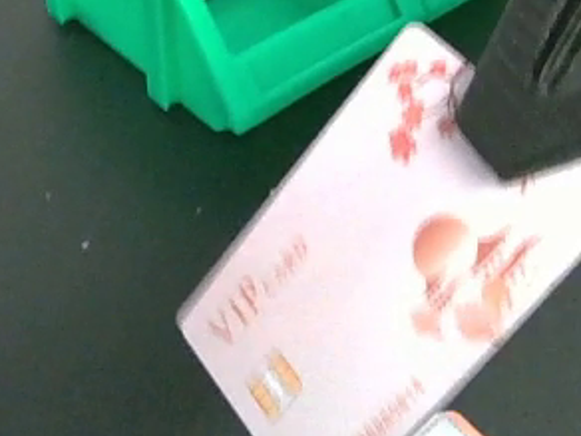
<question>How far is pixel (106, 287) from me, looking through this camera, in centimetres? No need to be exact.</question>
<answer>about 29 cm</answer>
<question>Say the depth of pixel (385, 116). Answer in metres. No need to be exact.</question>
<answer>about 0.15 m</answer>
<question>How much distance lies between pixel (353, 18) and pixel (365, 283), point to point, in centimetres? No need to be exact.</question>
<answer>about 22 cm</answer>
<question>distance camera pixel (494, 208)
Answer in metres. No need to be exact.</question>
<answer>about 0.14 m</answer>
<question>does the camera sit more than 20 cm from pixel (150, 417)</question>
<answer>yes</answer>
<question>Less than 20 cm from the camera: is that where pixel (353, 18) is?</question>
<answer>no</answer>
